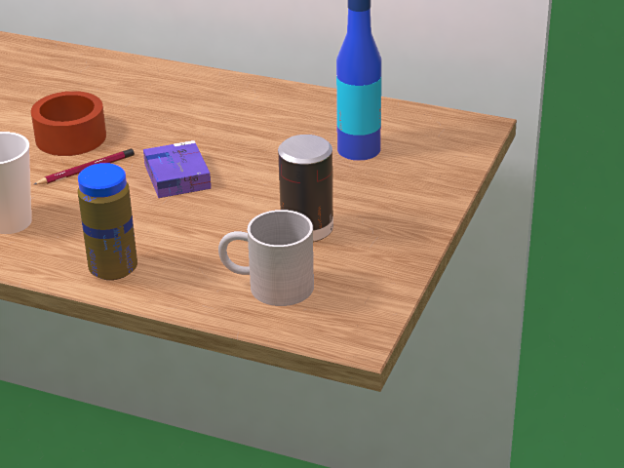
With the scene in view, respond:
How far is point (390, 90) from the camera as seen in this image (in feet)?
6.872

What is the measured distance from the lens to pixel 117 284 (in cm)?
160.5

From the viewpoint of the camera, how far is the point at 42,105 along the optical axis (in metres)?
1.876

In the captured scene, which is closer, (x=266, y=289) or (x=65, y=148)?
(x=266, y=289)

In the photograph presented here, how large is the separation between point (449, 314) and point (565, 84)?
175.6 cm

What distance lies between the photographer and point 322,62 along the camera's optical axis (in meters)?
2.114

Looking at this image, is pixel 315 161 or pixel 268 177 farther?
pixel 268 177

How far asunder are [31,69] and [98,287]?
0.590 meters

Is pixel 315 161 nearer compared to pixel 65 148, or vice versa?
pixel 315 161

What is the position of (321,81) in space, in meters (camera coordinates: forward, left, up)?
(2.134, -0.015, 0.243)

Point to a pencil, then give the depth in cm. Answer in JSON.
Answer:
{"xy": [79, 168], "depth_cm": 180.8}

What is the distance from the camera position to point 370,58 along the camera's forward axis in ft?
5.741

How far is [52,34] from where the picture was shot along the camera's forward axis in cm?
228.6

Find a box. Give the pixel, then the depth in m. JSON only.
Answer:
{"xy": [176, 169], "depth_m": 1.769}

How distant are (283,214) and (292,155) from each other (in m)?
0.077

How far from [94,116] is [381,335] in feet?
1.879

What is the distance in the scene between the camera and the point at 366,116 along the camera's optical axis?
1791 millimetres

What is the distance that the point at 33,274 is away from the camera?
1625mm

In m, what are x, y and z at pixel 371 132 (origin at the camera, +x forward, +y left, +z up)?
(1.809, -0.081, 0.137)
